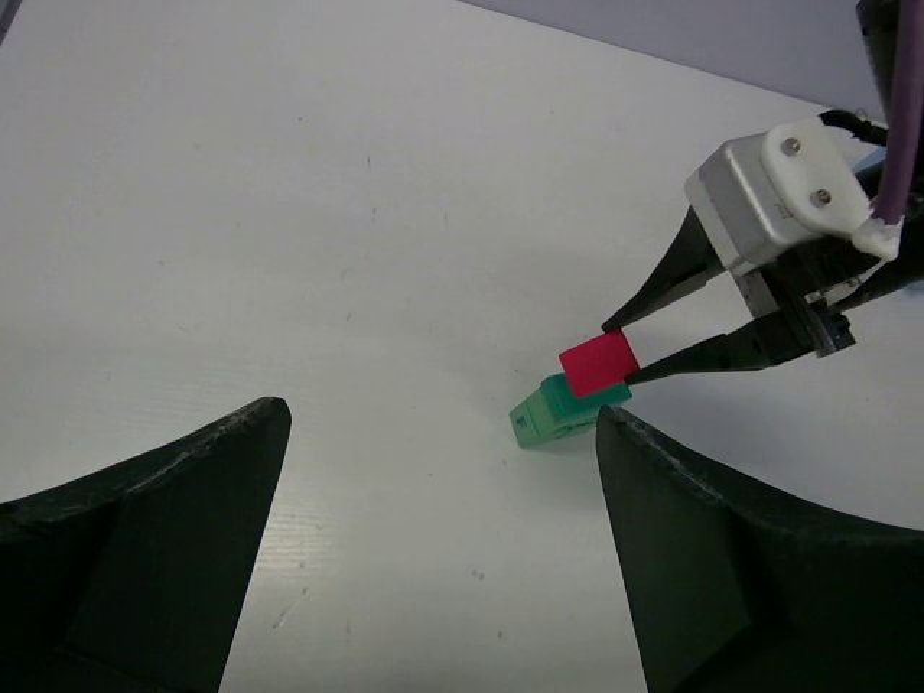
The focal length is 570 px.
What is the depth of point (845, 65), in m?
0.76
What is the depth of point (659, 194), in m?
0.61
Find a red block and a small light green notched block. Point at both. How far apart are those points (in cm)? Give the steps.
Red block: at (598, 364), depth ~ 34.1 cm
Small light green notched block: at (550, 415), depth ~ 38.6 cm
Difference across the image ~ 4.1 cm
Depth difference = 38.6 - 34.1 = 4.5 cm
Total distance = sqrt(difference across the image**2 + depth difference**2) = sqrt(4.1**2 + 4.5**2) = 6.1 cm
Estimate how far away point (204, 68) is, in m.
0.50
